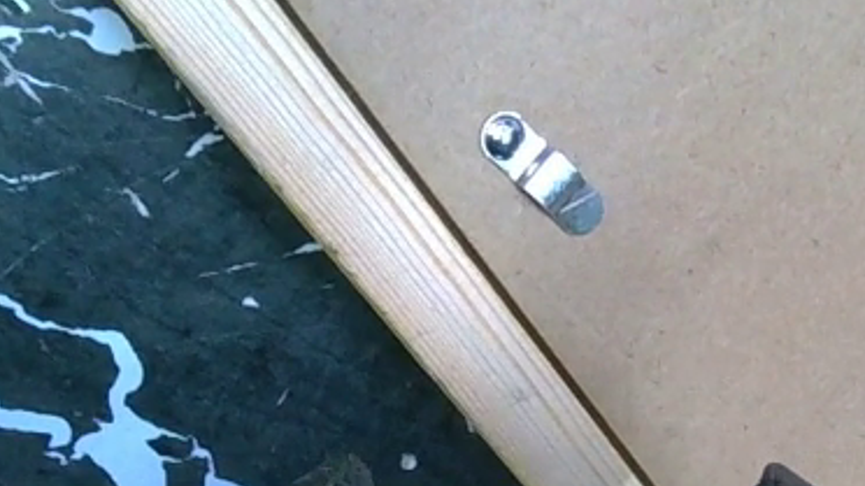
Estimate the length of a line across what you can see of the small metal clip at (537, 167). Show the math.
Actual size ≈ 2.4 cm
Edge pixels: (488, 118), (597, 226)
Size in pixels = √((597 - 488)² + (226 - 118)²) = 153 px
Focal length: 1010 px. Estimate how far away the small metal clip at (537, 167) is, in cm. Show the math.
Distance = focal length × actual size / size in pixels = 1010 × 2.4 / 153 = 15.8 cm
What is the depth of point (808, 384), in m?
0.186
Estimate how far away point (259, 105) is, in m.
0.133
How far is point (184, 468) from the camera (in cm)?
16.0
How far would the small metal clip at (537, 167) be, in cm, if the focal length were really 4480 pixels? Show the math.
Distance = focal length × actual size / size in pixels = 4480 × 2.4 / 153 = 70.3 cm
